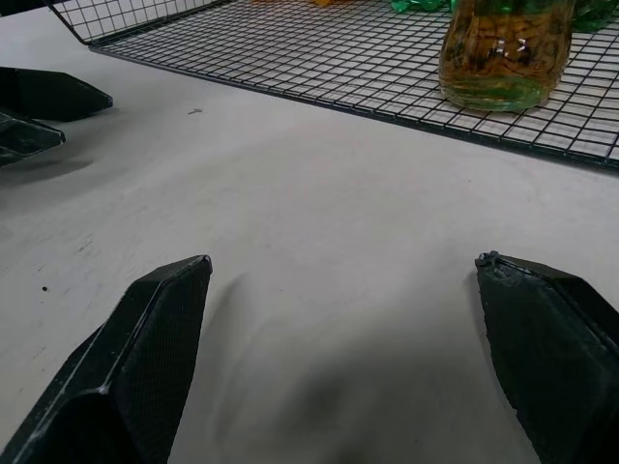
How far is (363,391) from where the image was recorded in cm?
9.2

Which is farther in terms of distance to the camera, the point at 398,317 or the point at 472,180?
the point at 472,180

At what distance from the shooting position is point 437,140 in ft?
0.551

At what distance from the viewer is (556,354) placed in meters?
0.067

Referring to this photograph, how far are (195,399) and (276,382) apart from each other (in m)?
0.020

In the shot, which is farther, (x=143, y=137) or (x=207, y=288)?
(x=143, y=137)

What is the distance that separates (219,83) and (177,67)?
5.9 centimetres

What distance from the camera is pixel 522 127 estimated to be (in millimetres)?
162

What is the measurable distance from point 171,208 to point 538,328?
13.3cm

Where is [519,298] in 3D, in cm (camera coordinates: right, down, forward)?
(4.5, 1.4, 7.9)

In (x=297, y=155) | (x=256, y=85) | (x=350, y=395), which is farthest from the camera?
(x=256, y=85)

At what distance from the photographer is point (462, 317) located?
0.103 metres

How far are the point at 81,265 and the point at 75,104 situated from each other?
0.150 metres

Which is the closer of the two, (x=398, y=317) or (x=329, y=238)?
(x=398, y=317)

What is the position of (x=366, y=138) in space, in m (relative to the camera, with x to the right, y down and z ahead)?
(0.028, -0.043, 0.176)

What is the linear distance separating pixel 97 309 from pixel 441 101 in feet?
0.587

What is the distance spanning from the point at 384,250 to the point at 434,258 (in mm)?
16

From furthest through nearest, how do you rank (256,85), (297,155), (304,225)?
(256,85), (297,155), (304,225)

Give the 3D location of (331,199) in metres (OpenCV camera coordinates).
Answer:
(0.010, -0.012, 0.146)

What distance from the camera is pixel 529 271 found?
0.255ft

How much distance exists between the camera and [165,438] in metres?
0.070

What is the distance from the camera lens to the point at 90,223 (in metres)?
0.154

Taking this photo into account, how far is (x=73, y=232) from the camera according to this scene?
150 millimetres
